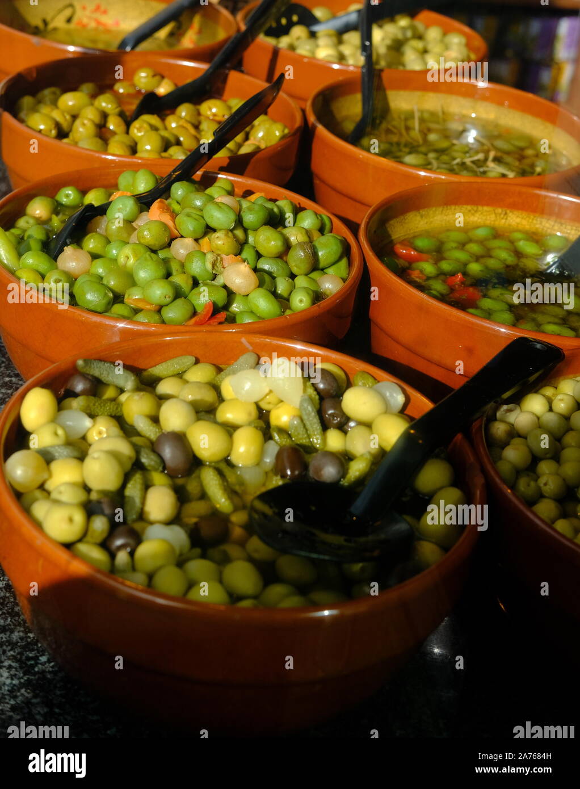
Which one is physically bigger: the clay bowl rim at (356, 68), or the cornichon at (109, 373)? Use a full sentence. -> Size-wise, of the clay bowl rim at (356, 68) and the cornichon at (109, 373), the bigger one is the clay bowl rim.
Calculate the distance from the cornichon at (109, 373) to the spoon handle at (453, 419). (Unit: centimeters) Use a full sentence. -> The 3D distance between the cornichon at (109, 373) and the spoon handle at (453, 419) comes to 21.5 cm.
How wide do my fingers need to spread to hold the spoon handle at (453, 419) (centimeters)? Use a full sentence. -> The breadth of the spoon handle at (453, 419) is about 2.1 cm.
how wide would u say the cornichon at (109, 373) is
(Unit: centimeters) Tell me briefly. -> The cornichon at (109, 373) measures 1.3 cm across.
